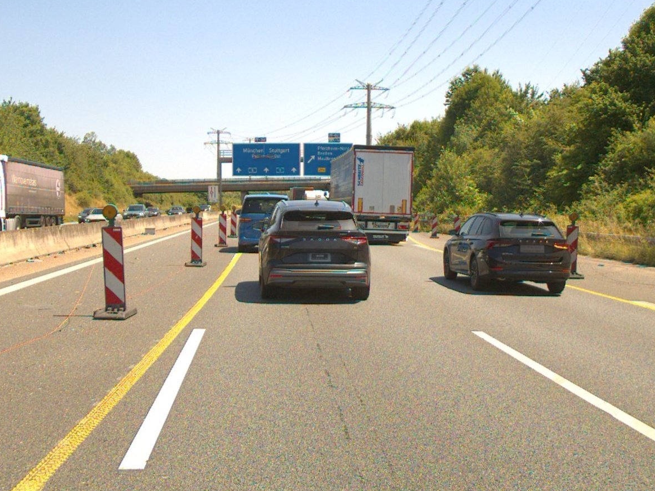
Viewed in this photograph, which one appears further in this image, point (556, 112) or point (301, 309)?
point (556, 112)

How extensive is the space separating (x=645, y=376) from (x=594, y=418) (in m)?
2.10

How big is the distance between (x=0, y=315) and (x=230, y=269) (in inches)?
386

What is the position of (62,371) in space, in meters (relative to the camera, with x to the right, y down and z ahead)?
(-2.45, 1.11, 8.36)

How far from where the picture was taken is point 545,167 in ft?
175

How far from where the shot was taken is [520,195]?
53972 millimetres

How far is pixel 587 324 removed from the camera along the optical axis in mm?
12247

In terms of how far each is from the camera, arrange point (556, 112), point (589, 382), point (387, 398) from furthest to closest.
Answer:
point (556, 112), point (589, 382), point (387, 398)

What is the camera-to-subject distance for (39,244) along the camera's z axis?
25.8 meters

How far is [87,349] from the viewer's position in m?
9.54

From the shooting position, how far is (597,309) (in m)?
14.5

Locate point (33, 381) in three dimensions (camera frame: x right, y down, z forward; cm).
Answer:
(-254, 112, 779)

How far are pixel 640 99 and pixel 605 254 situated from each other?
1673 cm

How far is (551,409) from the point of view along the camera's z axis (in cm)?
700

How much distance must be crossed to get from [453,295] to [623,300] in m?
2.94

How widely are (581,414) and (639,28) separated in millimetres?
45351

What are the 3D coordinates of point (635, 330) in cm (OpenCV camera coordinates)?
(403, 106, 1195)

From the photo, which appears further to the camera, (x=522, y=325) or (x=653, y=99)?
(x=653, y=99)

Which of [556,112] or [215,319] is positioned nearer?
[215,319]

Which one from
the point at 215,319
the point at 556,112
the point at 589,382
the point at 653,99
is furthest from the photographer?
the point at 556,112

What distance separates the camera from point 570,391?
7748 mm

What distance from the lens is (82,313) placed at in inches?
497

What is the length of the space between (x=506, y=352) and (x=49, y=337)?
5178mm
